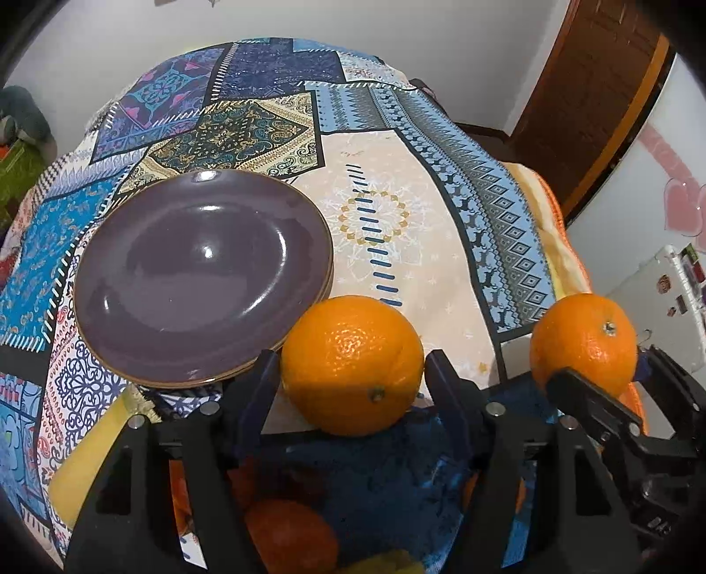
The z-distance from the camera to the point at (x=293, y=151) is 0.26 m.
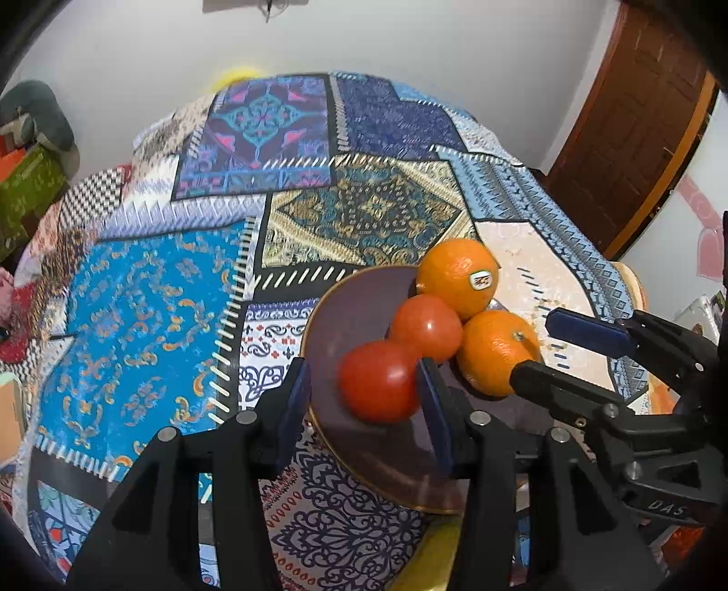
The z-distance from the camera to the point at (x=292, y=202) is 0.29 m.
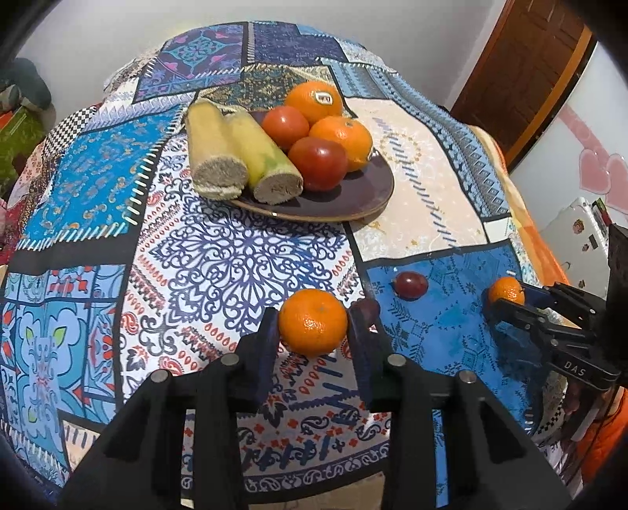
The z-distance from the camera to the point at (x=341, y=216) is 0.17 m.
